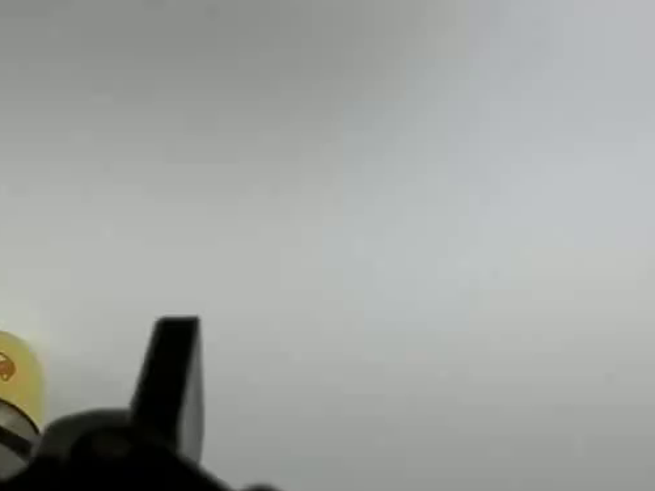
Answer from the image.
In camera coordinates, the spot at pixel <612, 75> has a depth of sixty-seven centimetres.
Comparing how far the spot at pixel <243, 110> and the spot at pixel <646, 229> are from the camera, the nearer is the spot at pixel <243, 110>.
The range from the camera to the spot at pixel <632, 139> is seventy centimetres.
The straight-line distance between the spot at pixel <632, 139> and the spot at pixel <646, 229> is eight centimetres.
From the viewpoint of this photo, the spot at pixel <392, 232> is sixty-nine centimetres away.
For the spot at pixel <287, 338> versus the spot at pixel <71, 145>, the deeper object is the spot at pixel <287, 338>.
